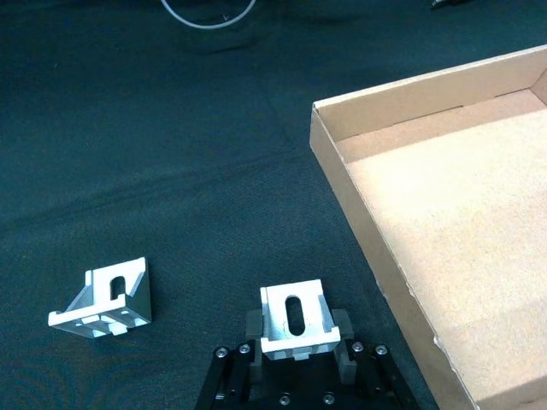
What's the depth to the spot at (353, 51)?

Approximately 0.308 metres.

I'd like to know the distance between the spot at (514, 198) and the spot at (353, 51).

Approximately 0.183 metres.

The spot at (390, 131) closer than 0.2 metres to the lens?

No.

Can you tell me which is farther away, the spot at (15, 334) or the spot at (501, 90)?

The spot at (501, 90).

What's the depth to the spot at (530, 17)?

Approximately 0.332 metres.

